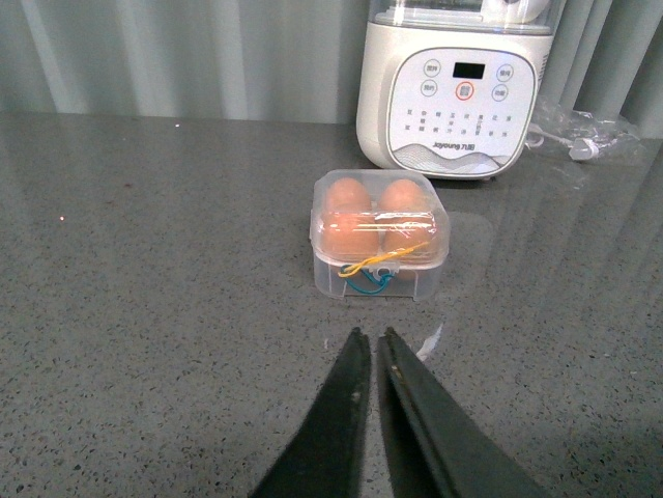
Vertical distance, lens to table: 19.5 cm
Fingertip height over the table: 12.3 cm
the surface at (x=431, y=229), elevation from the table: 5.7 cm
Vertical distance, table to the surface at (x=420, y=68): 13.3 cm
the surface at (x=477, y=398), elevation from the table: 0.0 cm
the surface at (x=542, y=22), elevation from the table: 17.9 cm
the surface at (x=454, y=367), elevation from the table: 0.0 cm
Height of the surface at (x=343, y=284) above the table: 1.5 cm
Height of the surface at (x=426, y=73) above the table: 12.9 cm
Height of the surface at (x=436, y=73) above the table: 12.9 cm
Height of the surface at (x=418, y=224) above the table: 6.0 cm
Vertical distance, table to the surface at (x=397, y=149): 4.9 cm
